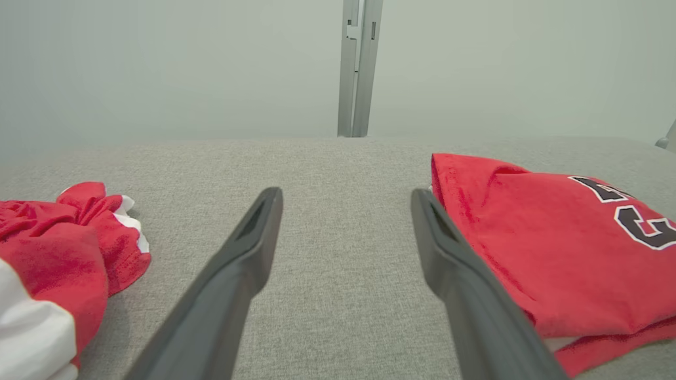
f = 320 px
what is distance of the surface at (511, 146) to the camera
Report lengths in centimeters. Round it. 48
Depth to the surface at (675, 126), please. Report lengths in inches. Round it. 36
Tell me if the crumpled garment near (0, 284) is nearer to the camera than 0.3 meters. yep
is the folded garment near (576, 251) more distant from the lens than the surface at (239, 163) nope
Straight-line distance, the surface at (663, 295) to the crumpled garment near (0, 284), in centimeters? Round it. 39
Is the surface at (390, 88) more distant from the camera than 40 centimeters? yep
